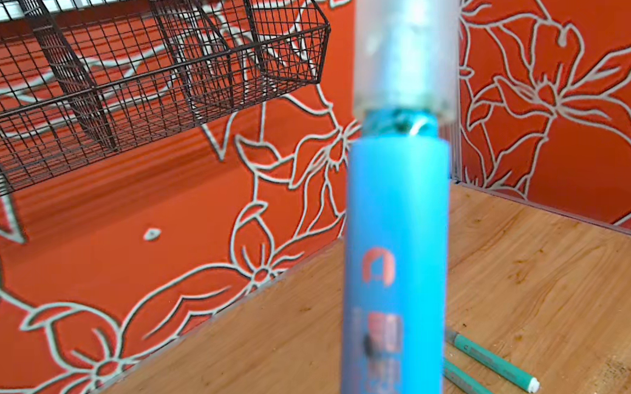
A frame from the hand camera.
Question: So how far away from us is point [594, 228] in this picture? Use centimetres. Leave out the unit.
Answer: 56.2

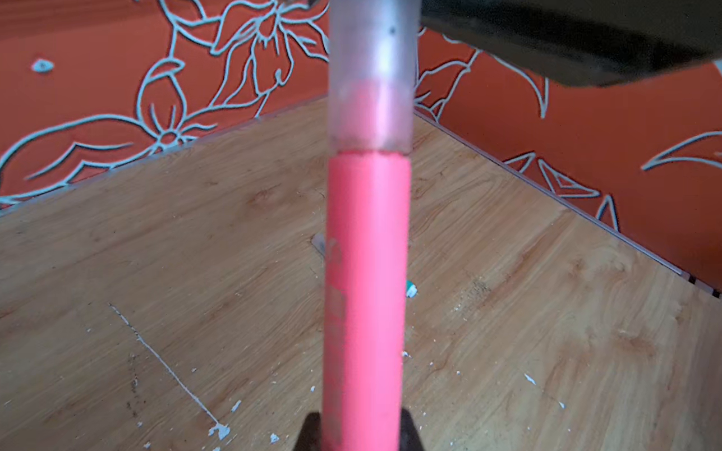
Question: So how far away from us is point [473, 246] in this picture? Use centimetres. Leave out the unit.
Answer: 50.8

